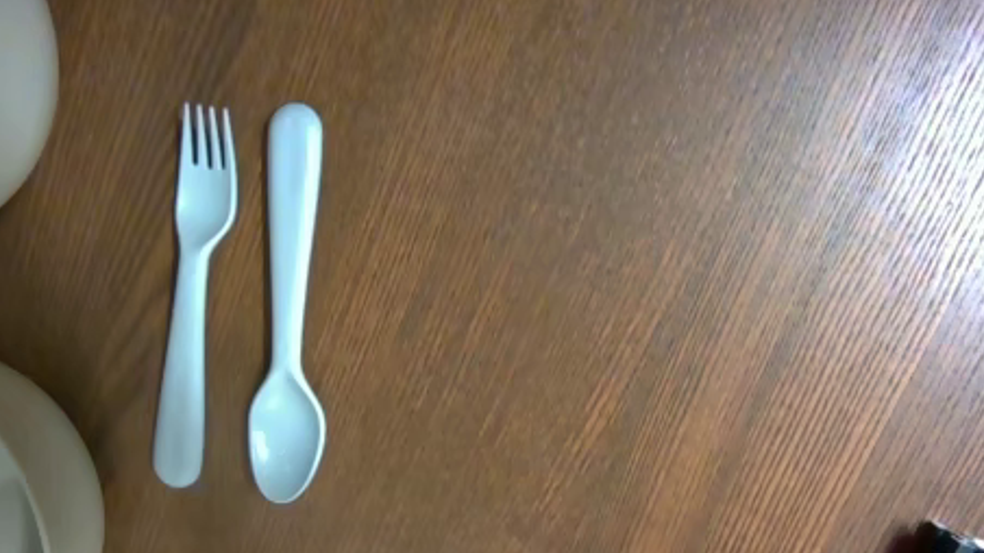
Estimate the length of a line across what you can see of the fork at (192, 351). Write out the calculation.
Real size ≈ 16.0 cm
Edges: (181, 487), (214, 109)
Size in pixels = √((214 - 181)² + (487 - 109)²) = 379 px
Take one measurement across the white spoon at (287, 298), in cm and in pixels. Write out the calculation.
Real size ≈ 16.2 cm
Edges: (287, 105), (287, 501)
Size in pixels = 501 - 105 = 396 px
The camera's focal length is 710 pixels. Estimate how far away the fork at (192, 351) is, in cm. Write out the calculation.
Depth = focal length × real size / size in pixels = 710 × 16.0 / 379 = 30.0 cm
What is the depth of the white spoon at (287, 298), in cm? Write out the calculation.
Depth = focal length × real size / size in pixels = 710 × 16.2 / 396 = 29.0 cm
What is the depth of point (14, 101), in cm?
24.2
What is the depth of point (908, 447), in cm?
27.2
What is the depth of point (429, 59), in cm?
27.3
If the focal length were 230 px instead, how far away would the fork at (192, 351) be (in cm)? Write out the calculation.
Depth = focal length × real size / size in pixels = 230 × 16.0 / 379 = 9.7 cm
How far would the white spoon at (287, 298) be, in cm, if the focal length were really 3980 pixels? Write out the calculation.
Depth = focal length × real size / size in pixels = 3980 × 16.2 / 396 = 162.8 cm
